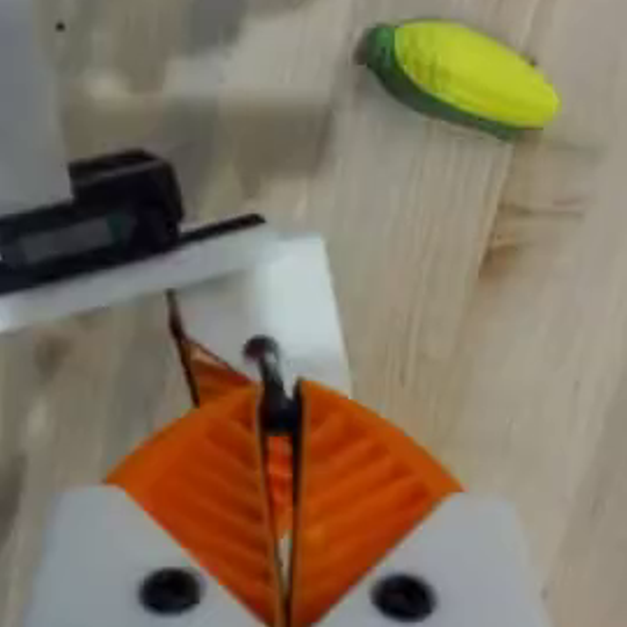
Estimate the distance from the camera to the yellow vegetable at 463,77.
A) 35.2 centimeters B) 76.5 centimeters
A
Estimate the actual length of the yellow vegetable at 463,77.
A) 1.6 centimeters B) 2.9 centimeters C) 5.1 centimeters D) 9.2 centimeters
D
